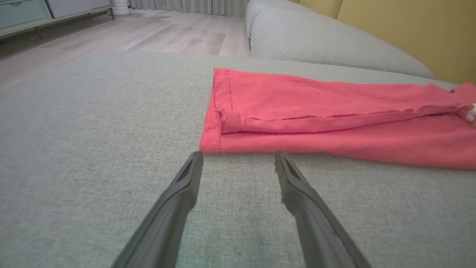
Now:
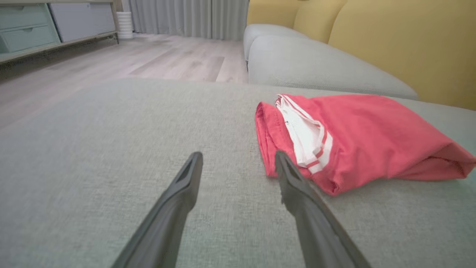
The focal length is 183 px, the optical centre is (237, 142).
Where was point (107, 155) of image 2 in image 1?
[88, 133]
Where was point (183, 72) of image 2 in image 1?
[182, 49]
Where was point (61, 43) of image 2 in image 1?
[53, 19]
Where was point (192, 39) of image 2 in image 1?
[191, 15]
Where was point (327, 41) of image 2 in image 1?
[336, 17]
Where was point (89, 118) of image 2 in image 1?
[71, 92]
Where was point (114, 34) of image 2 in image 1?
[109, 9]
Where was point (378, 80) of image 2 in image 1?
[393, 58]
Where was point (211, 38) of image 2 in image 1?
[211, 13]
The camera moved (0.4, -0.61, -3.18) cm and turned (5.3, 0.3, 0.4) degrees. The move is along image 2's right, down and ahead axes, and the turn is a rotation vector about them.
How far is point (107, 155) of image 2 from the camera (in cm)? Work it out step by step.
Match in image 1: (88, 133)
Lens distortion: small
Without the rotation = (88, 133) rotated by (-5.3, -0.3, -0.4) degrees = (86, 151)
Disparity in x = 86 - 107 = -21 px
Pixels from centre = 86 - 237 = -151 px
Depth = (focal length · move right - pixels from centre · move ahead) / disparity = (183 · 0.4 - (-151) · (-3.18)) / (-21) = (73.2 - 480.18) / (-21) = -406.98 / (-21) = 19.4 cm
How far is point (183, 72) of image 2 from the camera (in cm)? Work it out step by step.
Match in image 1: (182, 49)
Lens distortion: small
Without the rotation = (182, 49) rotated by (-5.3, -0.3, -0.4) degrees = (183, 70)
Disparity in y = 70 - 72 = -2 px, too small to triangulate
Depth by eye ≈ 161.2 cm
